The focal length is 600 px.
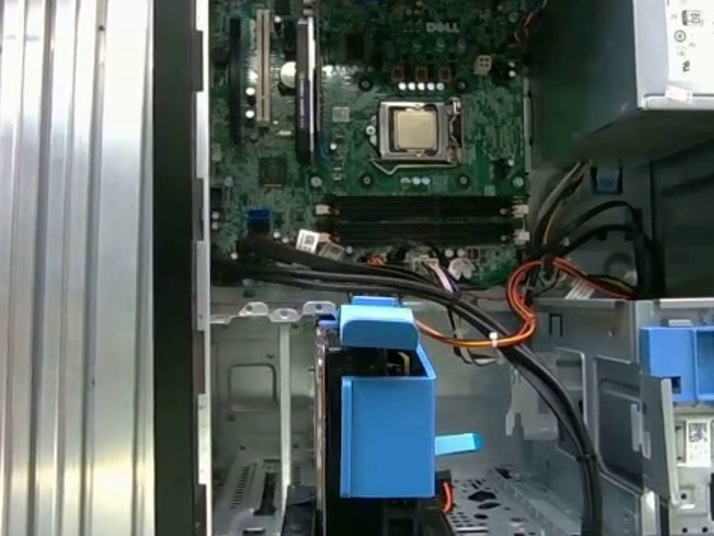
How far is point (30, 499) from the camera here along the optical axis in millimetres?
439

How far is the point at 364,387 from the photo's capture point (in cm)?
12.1

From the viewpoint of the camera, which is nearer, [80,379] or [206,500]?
[206,500]

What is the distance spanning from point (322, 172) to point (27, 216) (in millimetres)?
229

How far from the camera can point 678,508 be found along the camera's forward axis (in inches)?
12.52

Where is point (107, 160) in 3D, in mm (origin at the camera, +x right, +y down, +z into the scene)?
(-194, -83, 455)

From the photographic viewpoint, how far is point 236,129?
0.446m

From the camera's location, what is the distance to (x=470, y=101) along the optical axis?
1.541 feet

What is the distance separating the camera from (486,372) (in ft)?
1.562

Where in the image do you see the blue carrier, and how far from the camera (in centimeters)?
(385, 418), 12.1 centimeters

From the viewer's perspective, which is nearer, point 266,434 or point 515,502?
point 515,502

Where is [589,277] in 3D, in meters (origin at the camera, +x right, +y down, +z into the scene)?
(0.181, 0.007, 0.472)

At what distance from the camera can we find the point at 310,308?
0.311 meters

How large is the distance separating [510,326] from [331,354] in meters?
0.360

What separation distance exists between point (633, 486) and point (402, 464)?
260mm

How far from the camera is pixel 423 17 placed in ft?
1.537

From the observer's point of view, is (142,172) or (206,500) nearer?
(206,500)

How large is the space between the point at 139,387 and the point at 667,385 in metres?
0.355
